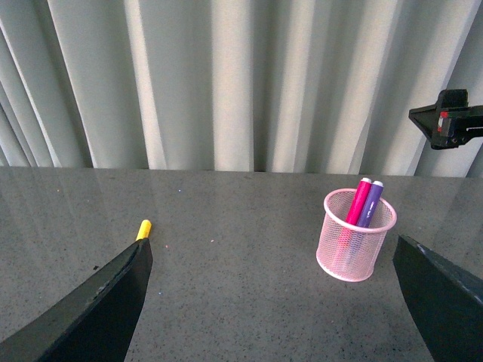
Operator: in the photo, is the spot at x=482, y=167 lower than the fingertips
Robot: no
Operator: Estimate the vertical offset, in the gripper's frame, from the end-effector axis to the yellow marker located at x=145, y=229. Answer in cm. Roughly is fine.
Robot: down by 23 centimetres
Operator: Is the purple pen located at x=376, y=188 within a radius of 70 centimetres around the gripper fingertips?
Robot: yes
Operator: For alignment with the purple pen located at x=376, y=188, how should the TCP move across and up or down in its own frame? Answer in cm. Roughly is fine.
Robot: right by 15 centimetres, down by 11 centimetres
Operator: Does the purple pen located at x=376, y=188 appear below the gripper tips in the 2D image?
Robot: no
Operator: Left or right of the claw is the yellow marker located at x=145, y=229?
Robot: left
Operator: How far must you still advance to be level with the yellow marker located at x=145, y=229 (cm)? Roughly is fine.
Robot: 30 centimetres
